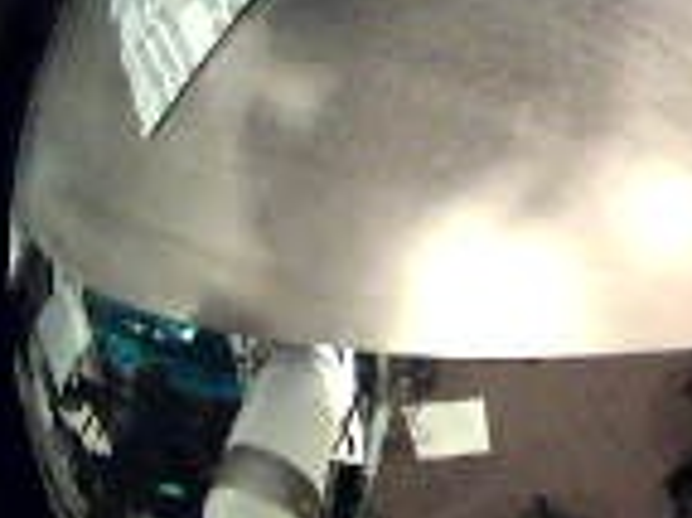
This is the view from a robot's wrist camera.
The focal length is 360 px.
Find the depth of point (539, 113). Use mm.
195 mm
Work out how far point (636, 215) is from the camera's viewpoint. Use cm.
19.4 cm
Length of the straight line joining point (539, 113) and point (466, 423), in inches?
52.7 in
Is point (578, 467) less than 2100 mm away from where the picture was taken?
yes
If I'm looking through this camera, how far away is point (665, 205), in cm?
18.4 cm
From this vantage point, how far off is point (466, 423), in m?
1.309 m
